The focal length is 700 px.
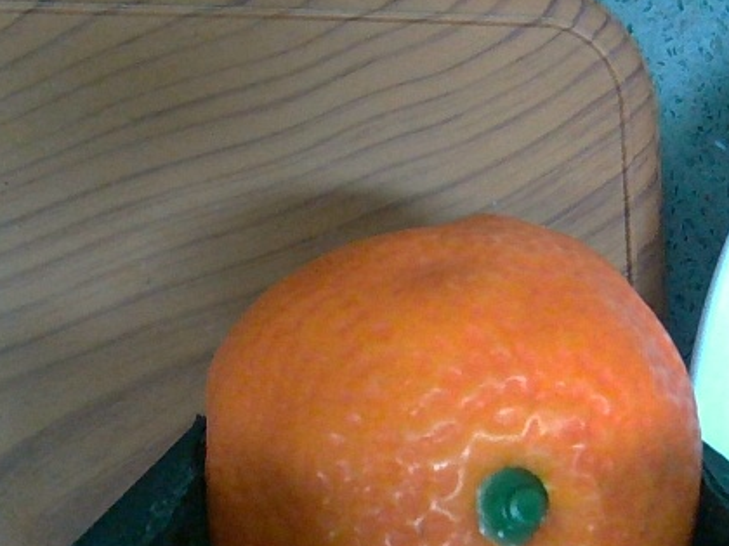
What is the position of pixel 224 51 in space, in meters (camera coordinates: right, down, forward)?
(-0.028, -0.044, 0.142)

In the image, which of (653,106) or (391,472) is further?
(653,106)

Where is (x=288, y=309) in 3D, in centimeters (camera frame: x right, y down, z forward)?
(-0.9, 0.4, 8.4)

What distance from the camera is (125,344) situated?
135 millimetres

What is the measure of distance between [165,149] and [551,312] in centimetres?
9.1

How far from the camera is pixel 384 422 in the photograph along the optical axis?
71mm

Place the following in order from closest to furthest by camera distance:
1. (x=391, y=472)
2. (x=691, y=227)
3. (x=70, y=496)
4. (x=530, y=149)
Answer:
(x=391, y=472)
(x=70, y=496)
(x=530, y=149)
(x=691, y=227)

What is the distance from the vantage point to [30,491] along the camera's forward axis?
130 millimetres

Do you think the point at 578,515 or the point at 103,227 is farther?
the point at 103,227

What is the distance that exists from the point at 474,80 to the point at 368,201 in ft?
0.117

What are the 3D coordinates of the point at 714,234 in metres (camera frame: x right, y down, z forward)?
(0.089, -0.010, 0.176)

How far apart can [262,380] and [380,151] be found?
0.079m

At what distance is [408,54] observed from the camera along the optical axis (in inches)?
5.89

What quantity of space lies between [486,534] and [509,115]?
0.106 meters

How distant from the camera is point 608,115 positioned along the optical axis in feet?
0.519

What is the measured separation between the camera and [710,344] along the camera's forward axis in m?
0.136

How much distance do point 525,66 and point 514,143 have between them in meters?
0.017

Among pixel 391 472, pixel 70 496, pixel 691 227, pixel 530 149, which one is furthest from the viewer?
pixel 691 227

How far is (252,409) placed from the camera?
0.079m

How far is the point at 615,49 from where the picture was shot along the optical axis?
0.522ft

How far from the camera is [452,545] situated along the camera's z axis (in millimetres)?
68

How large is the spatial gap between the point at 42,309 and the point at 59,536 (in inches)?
1.74

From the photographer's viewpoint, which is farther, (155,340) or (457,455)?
(155,340)
